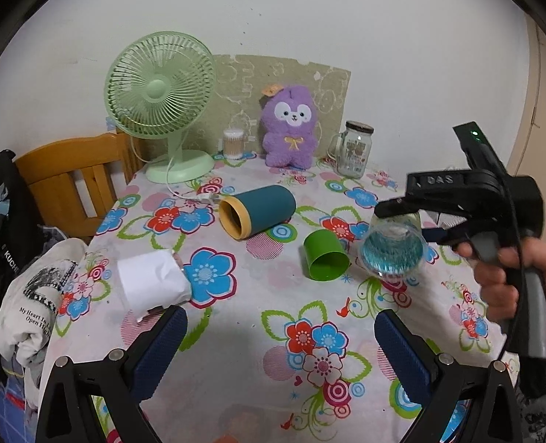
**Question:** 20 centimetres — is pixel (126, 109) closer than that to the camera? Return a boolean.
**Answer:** false

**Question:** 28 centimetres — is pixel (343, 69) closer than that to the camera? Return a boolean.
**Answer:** false

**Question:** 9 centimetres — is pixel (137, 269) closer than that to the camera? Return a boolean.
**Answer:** false

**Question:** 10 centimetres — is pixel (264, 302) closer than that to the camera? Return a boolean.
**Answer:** false

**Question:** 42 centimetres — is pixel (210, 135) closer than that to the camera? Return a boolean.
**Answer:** false

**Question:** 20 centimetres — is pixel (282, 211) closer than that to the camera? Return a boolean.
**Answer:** false

